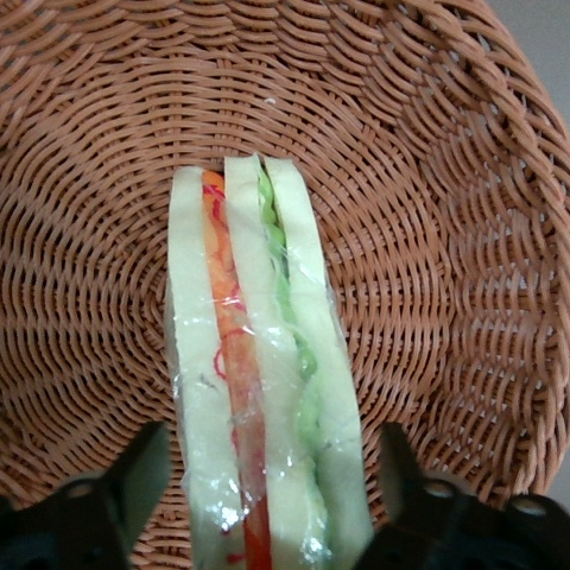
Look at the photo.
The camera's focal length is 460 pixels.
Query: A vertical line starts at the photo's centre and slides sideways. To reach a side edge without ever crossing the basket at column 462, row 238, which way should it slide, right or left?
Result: Left.
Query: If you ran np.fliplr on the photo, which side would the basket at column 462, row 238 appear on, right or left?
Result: Left.
